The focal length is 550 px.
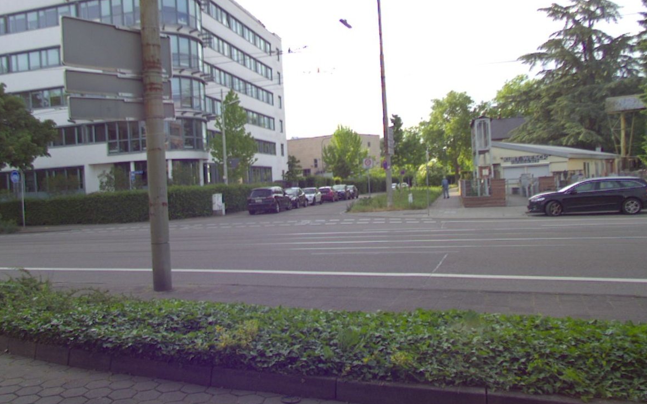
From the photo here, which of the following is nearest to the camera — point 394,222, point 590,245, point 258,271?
point 258,271

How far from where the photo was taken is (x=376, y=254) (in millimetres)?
13288

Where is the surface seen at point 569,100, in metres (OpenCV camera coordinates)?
(30.64, -12.38, 72.31)

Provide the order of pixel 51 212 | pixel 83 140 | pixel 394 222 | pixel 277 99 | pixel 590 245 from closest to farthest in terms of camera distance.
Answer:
pixel 590 245 < pixel 394 222 < pixel 51 212 < pixel 83 140 < pixel 277 99

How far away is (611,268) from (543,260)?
1.42 meters

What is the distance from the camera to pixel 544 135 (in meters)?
72.1

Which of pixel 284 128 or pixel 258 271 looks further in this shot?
pixel 284 128

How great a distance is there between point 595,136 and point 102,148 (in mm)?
53748

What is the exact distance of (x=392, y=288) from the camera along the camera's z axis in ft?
31.1

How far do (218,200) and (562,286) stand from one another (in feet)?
88.7

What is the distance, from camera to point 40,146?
3218 centimetres

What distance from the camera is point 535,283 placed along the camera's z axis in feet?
30.9

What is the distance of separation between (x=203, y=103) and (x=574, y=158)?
2853 centimetres

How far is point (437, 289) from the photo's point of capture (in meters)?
9.14

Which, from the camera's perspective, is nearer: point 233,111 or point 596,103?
point 233,111

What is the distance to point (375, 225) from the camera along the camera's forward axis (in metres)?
22.9

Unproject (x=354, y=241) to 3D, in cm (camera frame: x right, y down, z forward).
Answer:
(89, 113, 1663)

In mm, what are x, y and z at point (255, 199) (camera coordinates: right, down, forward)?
(-4218, -125, 33520)

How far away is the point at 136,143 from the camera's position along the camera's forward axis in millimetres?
40396

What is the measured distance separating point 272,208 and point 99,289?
77.8 feet

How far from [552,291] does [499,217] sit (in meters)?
16.9

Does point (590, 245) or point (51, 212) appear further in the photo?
point (51, 212)

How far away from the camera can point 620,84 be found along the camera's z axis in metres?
70.7
